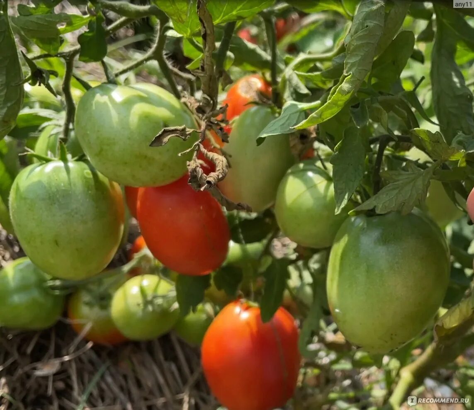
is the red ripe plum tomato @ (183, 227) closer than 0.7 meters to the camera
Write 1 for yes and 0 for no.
1
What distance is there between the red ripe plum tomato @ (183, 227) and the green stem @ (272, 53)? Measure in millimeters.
Approx. 123 millimeters
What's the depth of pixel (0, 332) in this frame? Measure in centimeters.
Approx. 59.3 centimeters
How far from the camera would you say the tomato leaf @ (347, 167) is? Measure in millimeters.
Approx. 364 millimeters
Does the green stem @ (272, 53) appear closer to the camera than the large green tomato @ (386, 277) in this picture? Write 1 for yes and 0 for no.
0
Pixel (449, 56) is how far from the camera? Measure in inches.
Approx. 16.5 inches
